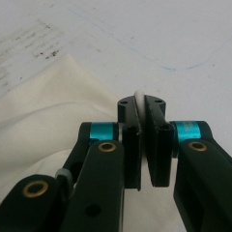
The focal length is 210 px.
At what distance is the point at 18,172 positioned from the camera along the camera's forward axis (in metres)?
0.140

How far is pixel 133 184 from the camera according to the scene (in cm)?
8.6

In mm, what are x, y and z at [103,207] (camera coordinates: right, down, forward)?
(-3, 22, 49)

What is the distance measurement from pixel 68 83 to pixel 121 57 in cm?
5.9

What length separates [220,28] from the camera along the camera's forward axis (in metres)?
0.222

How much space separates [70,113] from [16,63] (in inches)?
3.78

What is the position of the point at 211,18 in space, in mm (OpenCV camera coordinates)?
(107, -110, 233)

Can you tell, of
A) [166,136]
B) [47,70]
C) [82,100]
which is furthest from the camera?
[47,70]

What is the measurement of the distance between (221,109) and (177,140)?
0.340 ft

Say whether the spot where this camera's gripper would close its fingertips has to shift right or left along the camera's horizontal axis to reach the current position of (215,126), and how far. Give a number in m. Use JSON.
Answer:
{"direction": "right", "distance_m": 0.066}

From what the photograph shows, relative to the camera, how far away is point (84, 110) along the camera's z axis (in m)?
0.167

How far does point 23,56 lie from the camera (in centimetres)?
21.7

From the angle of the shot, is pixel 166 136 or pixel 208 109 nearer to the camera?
pixel 166 136

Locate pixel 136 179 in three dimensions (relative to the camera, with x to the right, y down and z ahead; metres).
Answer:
(0.009, 0.026, 0.086)

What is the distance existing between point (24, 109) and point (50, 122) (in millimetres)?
35

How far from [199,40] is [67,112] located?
15.2cm

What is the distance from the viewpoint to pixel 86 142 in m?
0.085

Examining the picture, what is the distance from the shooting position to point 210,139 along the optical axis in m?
0.082

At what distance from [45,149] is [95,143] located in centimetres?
8.3

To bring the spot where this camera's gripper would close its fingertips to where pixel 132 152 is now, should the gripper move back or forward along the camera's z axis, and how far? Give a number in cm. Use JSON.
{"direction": "back", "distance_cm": 2.9}

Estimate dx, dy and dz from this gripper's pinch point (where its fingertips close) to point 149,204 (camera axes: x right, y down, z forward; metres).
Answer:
(0.011, 0.049, 0.020)

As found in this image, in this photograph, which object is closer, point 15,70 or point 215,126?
point 215,126

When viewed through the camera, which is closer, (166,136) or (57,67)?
(166,136)

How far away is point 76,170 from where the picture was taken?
75 millimetres

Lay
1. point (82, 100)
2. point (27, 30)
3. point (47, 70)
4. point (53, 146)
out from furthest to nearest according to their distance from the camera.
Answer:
point (27, 30), point (47, 70), point (82, 100), point (53, 146)

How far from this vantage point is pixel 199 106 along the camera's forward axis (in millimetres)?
170

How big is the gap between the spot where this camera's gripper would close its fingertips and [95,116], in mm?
60
